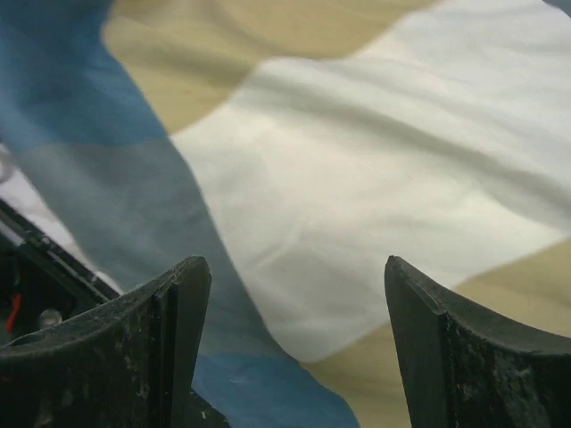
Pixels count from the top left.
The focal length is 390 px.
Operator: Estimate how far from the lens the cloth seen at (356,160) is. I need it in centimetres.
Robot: 18.0 centimetres
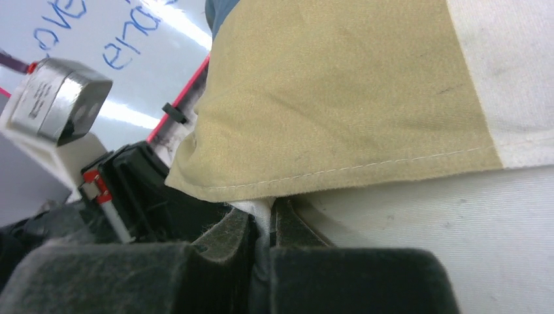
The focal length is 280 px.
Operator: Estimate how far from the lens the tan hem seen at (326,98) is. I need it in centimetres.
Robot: 9.2 centimetres
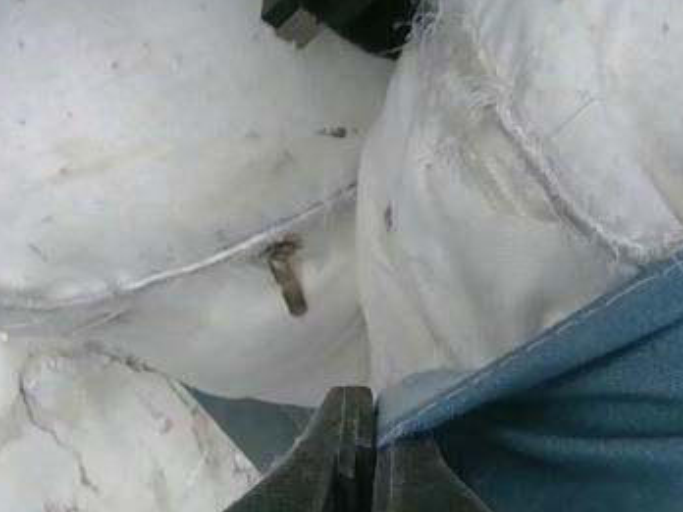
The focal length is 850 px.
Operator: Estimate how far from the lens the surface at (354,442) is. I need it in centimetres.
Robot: 11.3 centimetres
